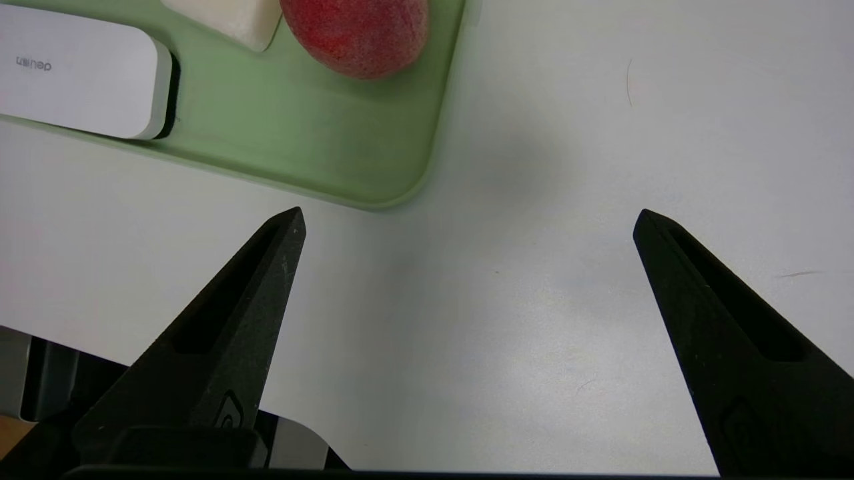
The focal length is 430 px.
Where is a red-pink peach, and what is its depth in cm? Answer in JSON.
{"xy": [356, 30], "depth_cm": 18.1}
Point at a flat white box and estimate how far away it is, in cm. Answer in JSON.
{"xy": [74, 71], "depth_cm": 23.4}
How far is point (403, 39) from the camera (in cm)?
19.4
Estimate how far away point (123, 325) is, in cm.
28.2
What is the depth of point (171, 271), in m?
0.273
